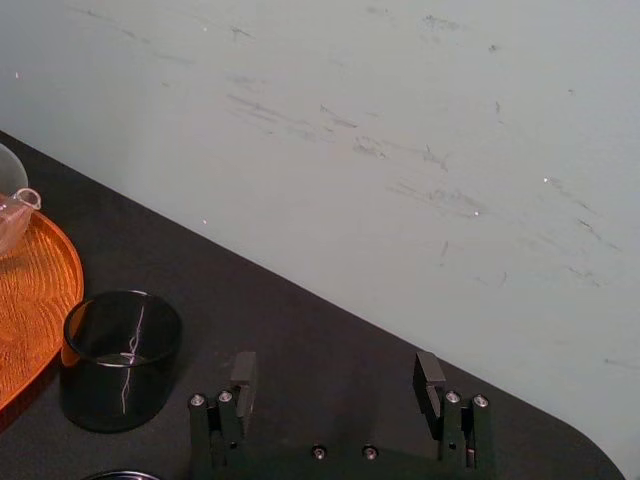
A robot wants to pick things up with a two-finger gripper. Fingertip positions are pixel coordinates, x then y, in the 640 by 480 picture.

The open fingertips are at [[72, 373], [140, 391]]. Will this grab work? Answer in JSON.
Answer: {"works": false, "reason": "too_narrow"}

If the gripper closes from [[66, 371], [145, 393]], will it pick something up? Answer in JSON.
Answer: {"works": false, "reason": "too_narrow"}

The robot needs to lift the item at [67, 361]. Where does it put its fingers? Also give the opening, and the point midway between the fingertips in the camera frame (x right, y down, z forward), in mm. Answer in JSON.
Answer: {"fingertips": [[39, 356], [191, 362]], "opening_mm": 87, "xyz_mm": [-128, 72, 248]}

